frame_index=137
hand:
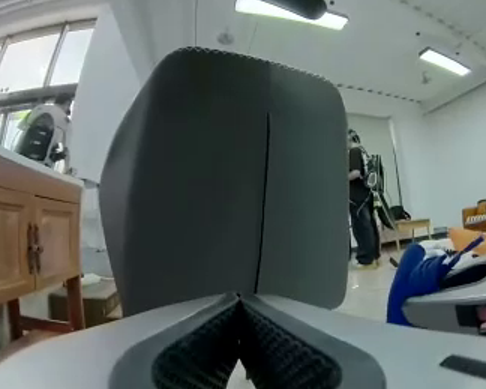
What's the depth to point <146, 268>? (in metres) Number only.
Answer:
0.26
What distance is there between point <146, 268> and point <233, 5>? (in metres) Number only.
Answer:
2.75
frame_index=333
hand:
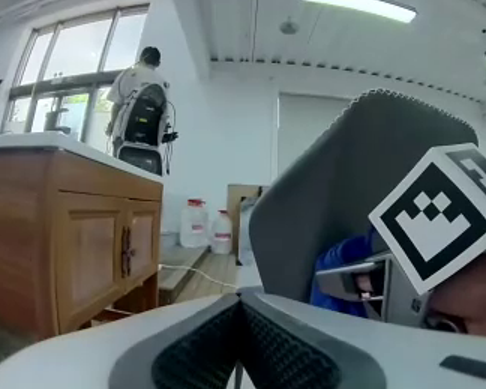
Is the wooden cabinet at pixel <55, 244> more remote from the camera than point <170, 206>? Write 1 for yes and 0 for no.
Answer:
0
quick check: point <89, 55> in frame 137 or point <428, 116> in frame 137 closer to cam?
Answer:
point <89, 55> in frame 137
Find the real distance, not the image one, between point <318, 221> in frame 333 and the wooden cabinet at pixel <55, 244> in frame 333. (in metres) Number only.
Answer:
0.42
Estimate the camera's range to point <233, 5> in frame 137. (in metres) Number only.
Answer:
2.00
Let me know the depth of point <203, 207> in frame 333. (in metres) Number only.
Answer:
2.60
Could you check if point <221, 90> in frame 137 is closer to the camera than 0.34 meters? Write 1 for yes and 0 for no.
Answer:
1
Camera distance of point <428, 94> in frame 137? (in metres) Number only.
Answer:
3.69
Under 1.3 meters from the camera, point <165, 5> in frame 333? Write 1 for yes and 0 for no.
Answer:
0
